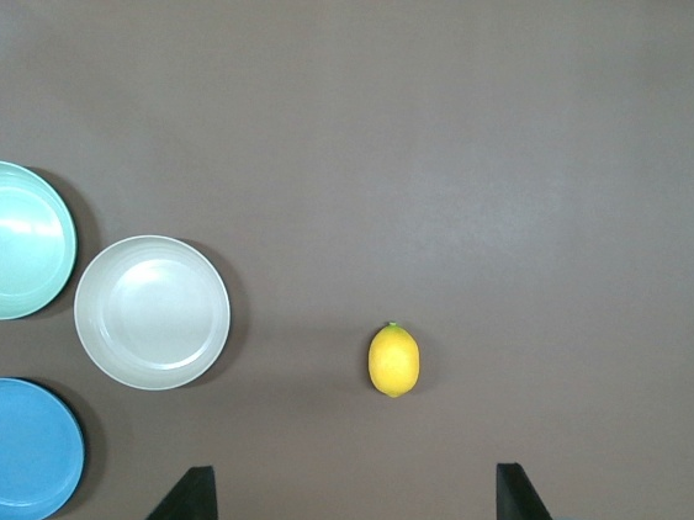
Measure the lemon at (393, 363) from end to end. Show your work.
Physical size ≈ 9.2 cm
Edge pixels: (393, 322), (393, 397)
Size in the image = 397 − 322 = 75 px
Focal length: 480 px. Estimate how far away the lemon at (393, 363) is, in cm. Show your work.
Depth = focal length × physical size / size in the image = 480 × 9.2 / 75 = 58.9 cm
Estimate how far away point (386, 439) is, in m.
0.640
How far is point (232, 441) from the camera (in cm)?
64.0
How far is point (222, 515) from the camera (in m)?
0.645
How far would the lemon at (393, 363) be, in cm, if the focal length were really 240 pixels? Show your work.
Depth = focal length × physical size / size in the image = 240 × 9.2 / 75 = 29.4 cm
